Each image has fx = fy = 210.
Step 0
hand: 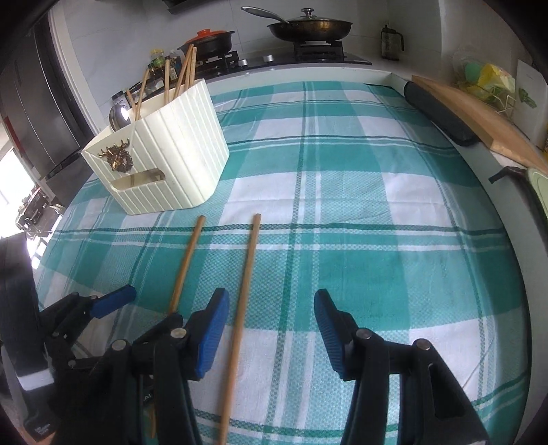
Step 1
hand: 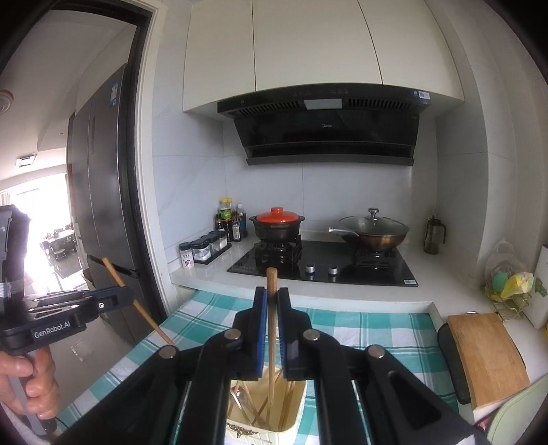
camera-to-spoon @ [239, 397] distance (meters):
0.319
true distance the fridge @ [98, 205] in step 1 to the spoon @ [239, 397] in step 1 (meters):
1.145
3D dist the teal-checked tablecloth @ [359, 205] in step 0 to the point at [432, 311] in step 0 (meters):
0.124
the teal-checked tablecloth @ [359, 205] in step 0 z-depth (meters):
0.198
